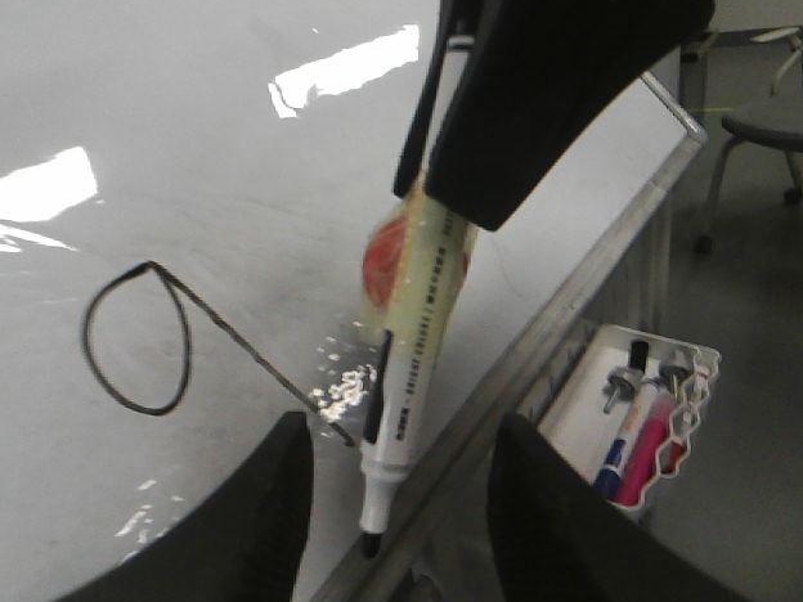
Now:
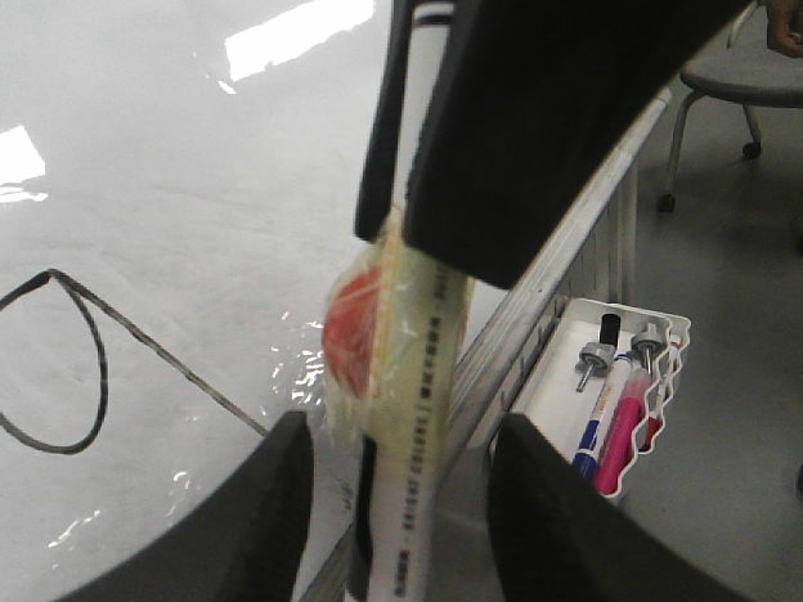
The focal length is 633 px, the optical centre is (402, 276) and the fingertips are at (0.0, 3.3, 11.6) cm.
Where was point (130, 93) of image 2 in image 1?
[216, 116]
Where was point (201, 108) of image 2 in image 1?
[273, 131]
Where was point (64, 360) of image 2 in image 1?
[157, 337]
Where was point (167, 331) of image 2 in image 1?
[242, 319]
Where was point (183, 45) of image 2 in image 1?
[261, 77]
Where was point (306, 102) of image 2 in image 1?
[363, 128]
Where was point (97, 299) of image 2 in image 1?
[186, 288]
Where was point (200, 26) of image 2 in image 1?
[273, 60]
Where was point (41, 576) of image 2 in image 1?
[128, 515]
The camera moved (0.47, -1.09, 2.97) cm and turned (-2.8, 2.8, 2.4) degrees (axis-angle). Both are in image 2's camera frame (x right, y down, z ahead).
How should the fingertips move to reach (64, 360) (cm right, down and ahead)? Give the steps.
Match in image 1: (157, 337)
Lens distortion: small
Without the rotation = (157, 337) rotated by (2.8, -2.8, -2.4) degrees = (124, 318)
Shift in x = 124 - 64 = 60 px
Pixels from centre = 124 - 402 = -278 px
Depth = (focal length * move right - pixels from centre * move ahead) / shift = (633 * 0.47 - (-278) * 2.97) / 60 = (297.51 - (-825.66)) / 60 = 1123.17 / 60 = 18.7 cm
Right of the camera ~ -9.8 cm
Down from the camera ~ 2.5 cm
From the fingertips = (right, down, depth) - fingertips = (-9.8, 2.5, 18.7) - (0.0, 3.3, 11.6) = (-9.8, -0.8, 7.1) cm
Between the fingers? no
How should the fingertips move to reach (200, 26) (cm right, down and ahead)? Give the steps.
Match in image 1: (273, 60)
Lens distortion: small
Without the rotation = (273, 60) rotated by (2.8, -2.8, -2.4) degrees = (228, 29)
Shift in x = 228 - 200 = 28 px
Pixels from centre = 228 - 402 = -174 px
Depth = (focal length * move right - pixels from centre * move ahead) / shift = (633 * 0.47 - (-174) * 2.97) / 28 = (297.51 - (-516.78)) / 28 = 814.29 / 28 = 29.1 cm
Right of the camera = (x - centre x) * depth / focal length = (200 - 402) * 29.1 / 633 = -9.3 cm
Down from the camera = (y - centre y) * depth / focal length = (26 - 276) * 29.1 / 633 = -11.5 cm
From the fingertips = (right, down, depth) - fingertips = (-9.3, -11.5, 29.1) - (0.0, 3.3, 11.6) = (-9.3, -14.8, 17.5) cm
Between the fingers? no
